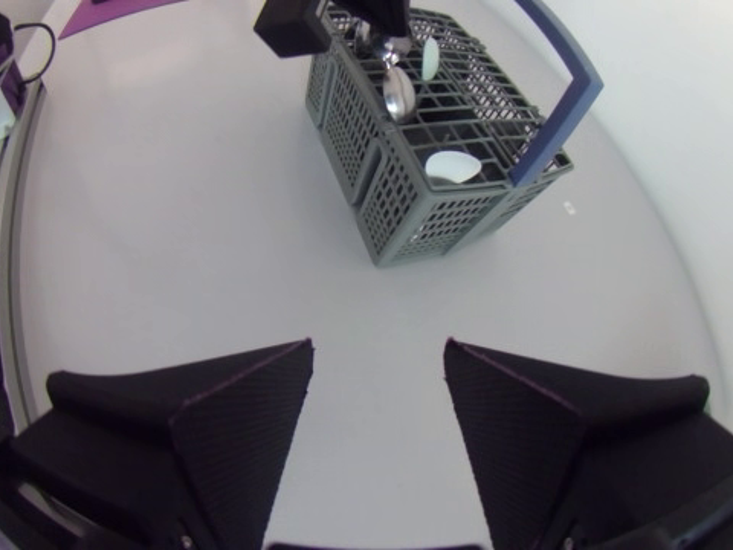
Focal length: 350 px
Given point (216,342) and point (614,370), return the one farther from the camera.

point (614,370)

Does point (391,506) sit beyond the 470 mm mark from the camera? (Y/N)

N

Tell me the distance from the camera to point (448,283).

about 304 mm

How far from point (614,370) is point (448,283)?

about 235 mm

Is it point (596,95) or point (578,231) that's closer to the camera?

point (596,95)

How far off is point (342,255) from whoever took this picture?

about 290 mm

Q: distance between point (578,231) and point (596,95)?

about 282 mm

